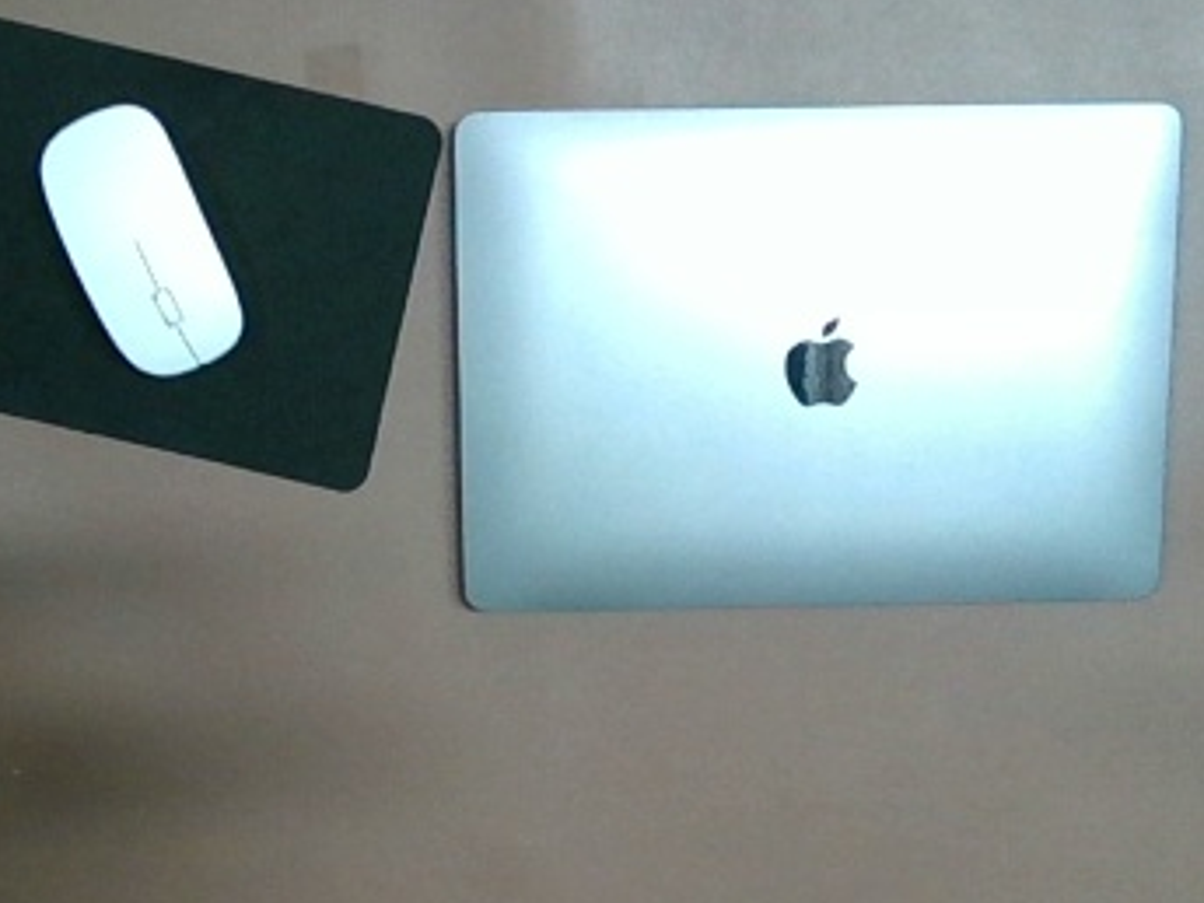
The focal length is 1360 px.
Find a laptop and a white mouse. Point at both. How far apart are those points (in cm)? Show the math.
Laptop: at (792, 355), depth ≈ 57.5 cm
White mouse: at (117, 187), depth ≈ 55.7 cm
Offset in the image plane ≈ 28.9 cm
Depth offset = 57.5 - 55.7 = 1.8 cm
Distance = sqrt(offset in the image plane^2 + depth offset^2) = sqrt(28.9^2 + 1.8^2) = 29.0 cm
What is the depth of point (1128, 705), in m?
0.601
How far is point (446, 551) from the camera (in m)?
0.595
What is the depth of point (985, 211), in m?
0.567
